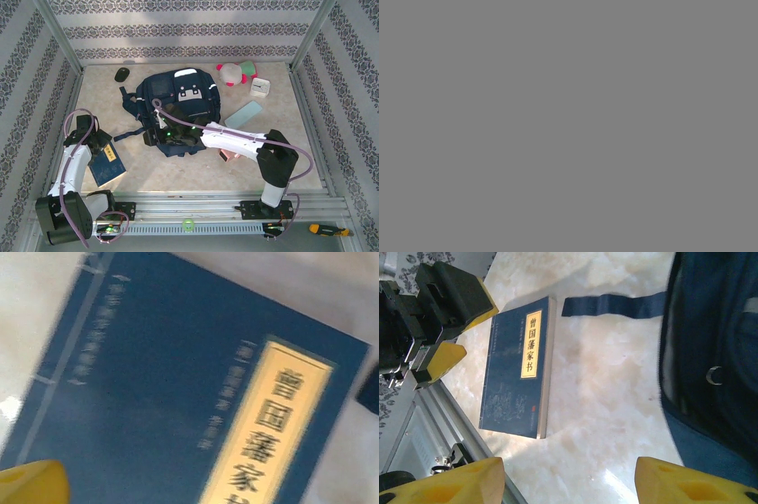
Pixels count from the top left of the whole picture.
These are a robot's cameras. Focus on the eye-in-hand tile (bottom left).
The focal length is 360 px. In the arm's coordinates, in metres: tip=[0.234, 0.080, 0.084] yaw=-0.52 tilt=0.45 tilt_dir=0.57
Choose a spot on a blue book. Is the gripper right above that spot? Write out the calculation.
Blue book: at (182, 430)
Spot straight below the gripper: (201, 421)
Gap right in the image ≈ -0.008 m
Gap up in the image ≈ -0.004 m
Image right, in the arm's axes = (cos(yaw), sin(yaw)) = (cos(-0.52), sin(-0.52)) = (0.868, -0.497)
Image up, in the arm's axes = (-sin(yaw), cos(yaw)) = (0.497, 0.868)
Move = gap right · image right + gap up · image up = -0.008 · (0.868, -0.497) + (-0.004) · (0.497, 0.868) = (-0.009, 0.001) m
Target = tip + move = (0.234, 0.080) + (-0.009, 0.001) = (0.225, 0.081) m
Length of the move = √((-0.009)² + 0.001²) = 0.009 m
Lined up (within 0.02 m)? 0.009 < 0.02, so yes
